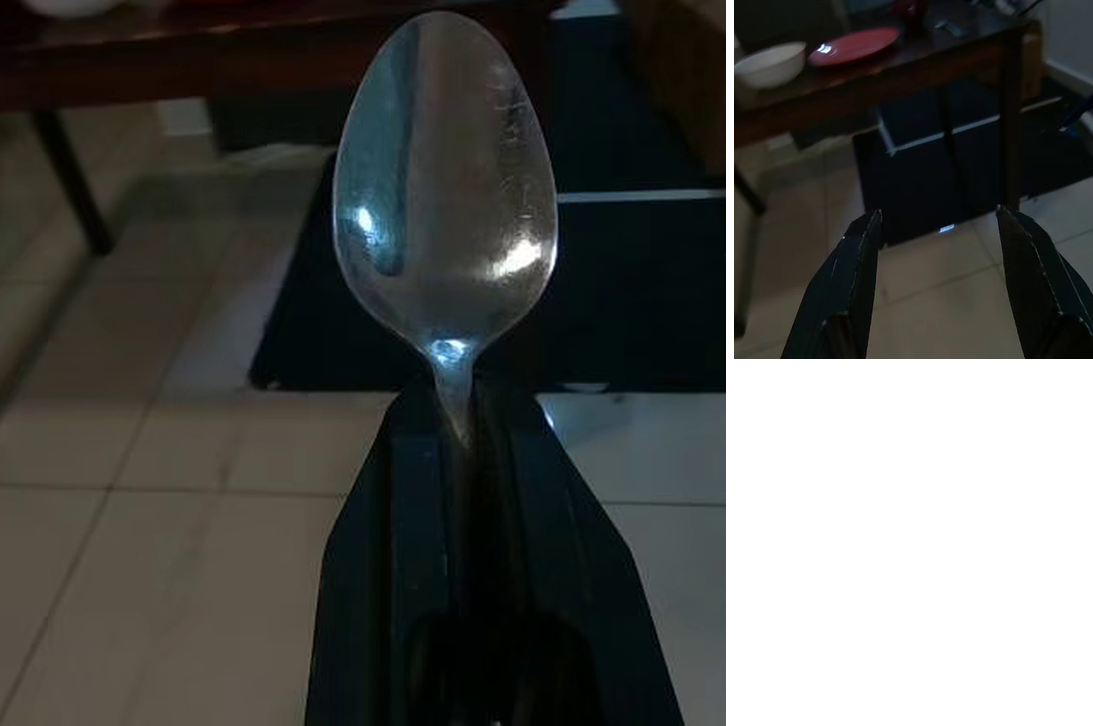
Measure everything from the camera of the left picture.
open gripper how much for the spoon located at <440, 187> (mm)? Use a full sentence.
The estimated width of the spoon located at <440, 187> is 37 mm.
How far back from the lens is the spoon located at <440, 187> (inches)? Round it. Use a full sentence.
The spoon located at <440, 187> sits 5 in from the camera.
